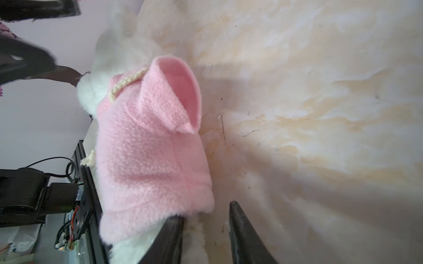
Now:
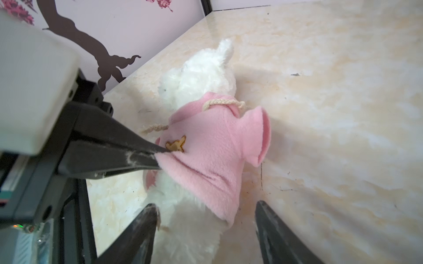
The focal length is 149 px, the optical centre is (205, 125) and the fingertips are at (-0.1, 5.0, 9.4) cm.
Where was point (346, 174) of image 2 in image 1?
[311, 84]
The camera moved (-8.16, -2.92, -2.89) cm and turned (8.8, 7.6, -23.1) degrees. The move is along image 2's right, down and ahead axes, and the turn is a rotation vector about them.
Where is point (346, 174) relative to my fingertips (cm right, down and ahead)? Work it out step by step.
Match in image 1: (311, 84)
Lens distortion: small
With the camera's turn undone = (311, 84) rotated by (-8.8, -7.6, 23.1) degrees = (286, 146)
Disparity in x = 286 − 346 = -60 px
Pixels from centre = 286 − 205 = 81 px
Depth = (focal length × move right − pixels from centre × move ahead) / disparity = (149 × (-8.16) − 81 × (-2.89)) / (-60) = (-1215.84 − (-234.09)) / (-60) = -981.75 / (-60) = 16.4 cm
Right of the camera ≈ 15.6 cm
Down from the camera ≈ 5.1 cm
From the fingertips = (right, down, depth) − fingertips = (15.6, 5.1, 16.4) − (-0.1, 5.0, 9.4) = (15.7, 0.1, 7.0) cm
Between the fingers? no
